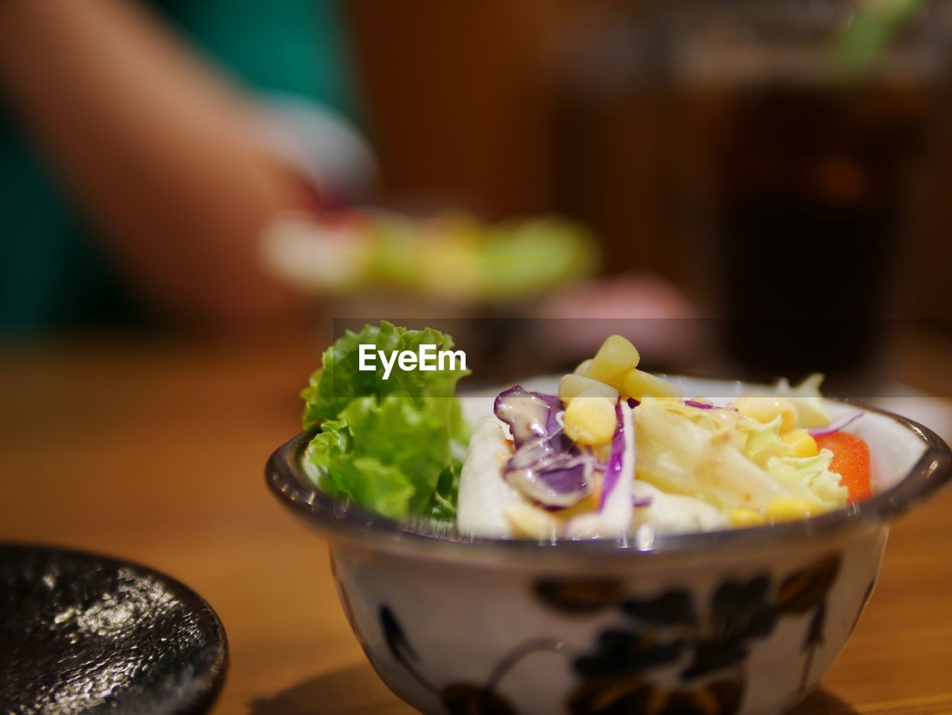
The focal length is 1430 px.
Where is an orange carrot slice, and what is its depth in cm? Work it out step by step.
Position in the image: (849, 463)
Edge pixels: (835, 432), (866, 499)
Span in the image = √((866 − 835)² + (499 − 432)²) = 74 px
Real span ≈ 1.3 cm
Depth = focal length × real span ÷ span in the image = 1430 × 1.3 ÷ 74 = 25.1 cm
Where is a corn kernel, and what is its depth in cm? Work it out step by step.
Position in the image: (646, 385)
Edge pixels: (622, 381), (680, 391)
Span in the image = √((680 − 622)² + (391 − 381)²) = 59 px
Real span ≈ 1.1 cm
Depth = focal length × real span ÷ span in the image = 1430 × 1.1 ÷ 59 = 26.7 cm
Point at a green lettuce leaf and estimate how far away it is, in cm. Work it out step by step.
Position in the image: (386, 428)
Edge pixels: (359, 332), (410, 515)
Span in the image = √((410 − 359)² + (515 − 332)²) = 190 px
Real span ≈ 3.3 cm
Depth = focal length × real span ÷ span in the image = 1430 × 3.3 ÷ 190 = 24.8 cm
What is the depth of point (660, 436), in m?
0.241
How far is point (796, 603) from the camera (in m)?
0.219
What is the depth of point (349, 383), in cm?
27.4
